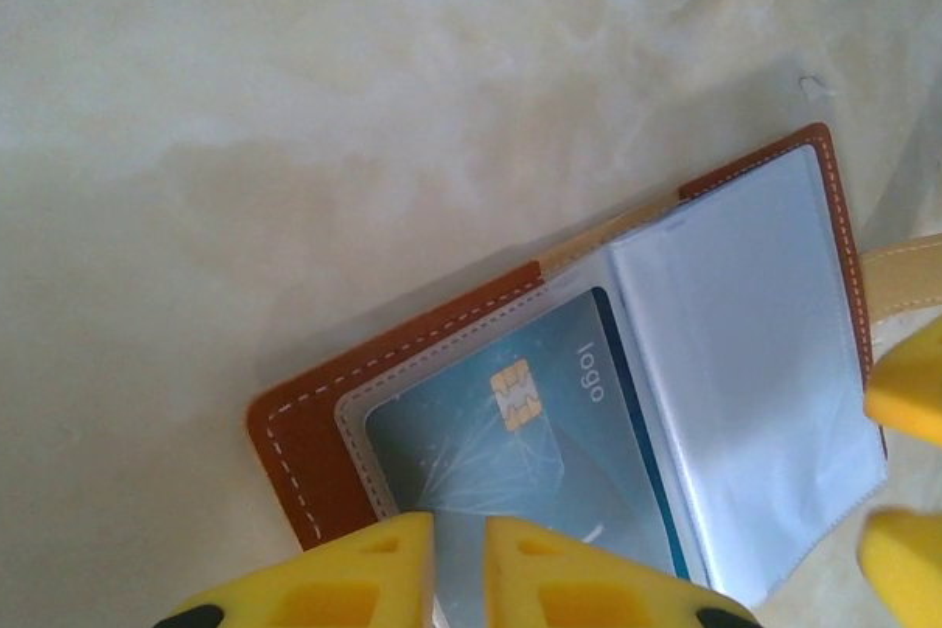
- Suppose you drive the end effector forward by 3.9cm. Would you still come up short of the blue credit card seen at (529, 429)?
- No.
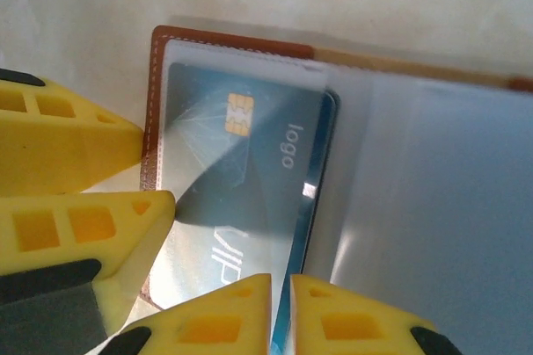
- Suppose you drive the end effector forward by 5cm. Would you still come up short of the blue credit card seen at (251, 135)?
- No.
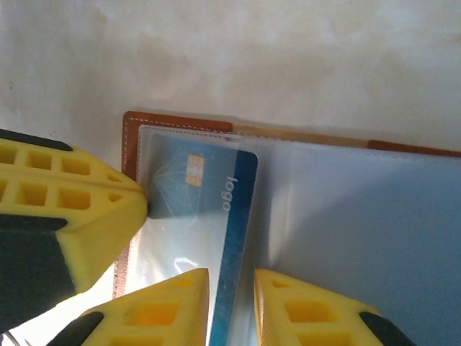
- Suppose you drive the end effector forward by 4.2cm. Would you still come up short of the blue credit card seen at (199, 183)?
- No.
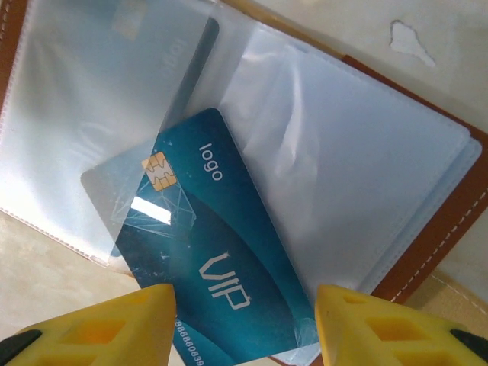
- Suppose you drive the end effector forward by 3cm. Would you still come up short of the blue credit card seen at (199, 232)?
- No.
